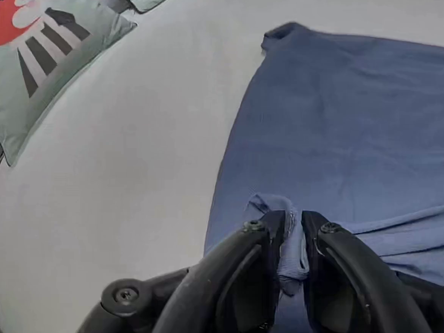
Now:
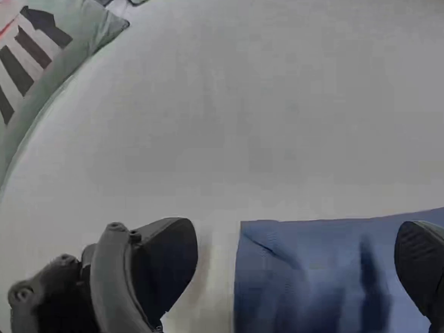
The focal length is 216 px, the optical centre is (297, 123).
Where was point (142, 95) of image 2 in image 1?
[150, 64]
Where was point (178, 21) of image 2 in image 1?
[179, 18]
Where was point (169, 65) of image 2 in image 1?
[172, 44]
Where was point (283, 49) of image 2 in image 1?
[261, 23]
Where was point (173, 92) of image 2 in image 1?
[174, 58]
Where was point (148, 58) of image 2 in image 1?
[155, 43]
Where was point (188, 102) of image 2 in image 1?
[185, 62]
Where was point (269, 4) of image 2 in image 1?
out of view
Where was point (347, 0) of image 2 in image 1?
out of view
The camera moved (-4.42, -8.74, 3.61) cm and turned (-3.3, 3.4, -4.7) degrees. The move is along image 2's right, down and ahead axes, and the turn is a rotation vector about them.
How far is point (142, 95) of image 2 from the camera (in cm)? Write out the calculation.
In image 1: (150, 64)
Lens distortion: too large to triangulate
Depth ≈ 21.0 cm
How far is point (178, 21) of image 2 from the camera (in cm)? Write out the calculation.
In image 1: (179, 18)
Lens distortion: too large to triangulate
Depth ≈ 32.4 cm
